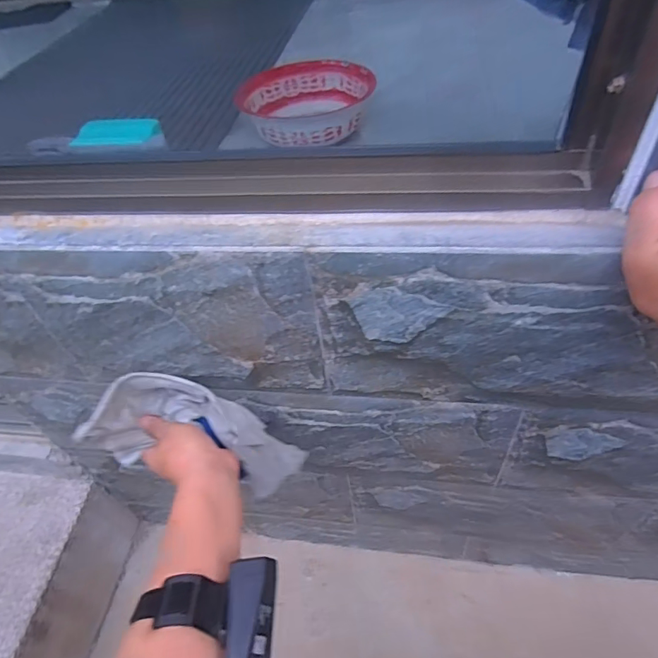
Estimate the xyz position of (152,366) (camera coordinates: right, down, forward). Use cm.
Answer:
(-18.6, 3.9, 49.4)

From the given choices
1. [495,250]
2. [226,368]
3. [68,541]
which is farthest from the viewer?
[68,541]

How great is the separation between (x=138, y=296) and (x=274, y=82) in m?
1.115

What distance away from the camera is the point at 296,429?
1.820 ft

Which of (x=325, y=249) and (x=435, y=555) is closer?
(x=325, y=249)

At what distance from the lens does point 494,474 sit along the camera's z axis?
1.901ft

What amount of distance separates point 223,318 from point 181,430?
0.135 meters

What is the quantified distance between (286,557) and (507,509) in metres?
0.410

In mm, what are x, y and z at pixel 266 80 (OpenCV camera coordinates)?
(-174, -692, 1306)

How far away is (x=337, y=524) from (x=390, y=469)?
24.0 centimetres

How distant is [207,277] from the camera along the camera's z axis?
38.8cm

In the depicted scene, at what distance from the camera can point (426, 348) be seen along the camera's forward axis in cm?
41.9

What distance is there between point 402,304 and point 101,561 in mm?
702

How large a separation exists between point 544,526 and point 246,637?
0.514 m

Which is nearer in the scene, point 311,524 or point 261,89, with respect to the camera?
point 311,524

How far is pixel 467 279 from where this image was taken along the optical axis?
357 mm

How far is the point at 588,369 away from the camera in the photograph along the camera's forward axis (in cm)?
40.9

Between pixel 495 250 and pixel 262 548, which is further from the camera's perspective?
pixel 262 548

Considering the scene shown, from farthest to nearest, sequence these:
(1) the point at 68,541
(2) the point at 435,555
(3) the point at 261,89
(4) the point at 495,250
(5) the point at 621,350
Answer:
(3) the point at 261,89
(2) the point at 435,555
(1) the point at 68,541
(5) the point at 621,350
(4) the point at 495,250

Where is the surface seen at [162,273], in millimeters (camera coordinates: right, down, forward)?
(-140, -47, 393)

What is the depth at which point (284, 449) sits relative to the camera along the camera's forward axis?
56.3 centimetres

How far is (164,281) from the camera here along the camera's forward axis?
0.399 m

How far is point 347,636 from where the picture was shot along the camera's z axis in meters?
0.768
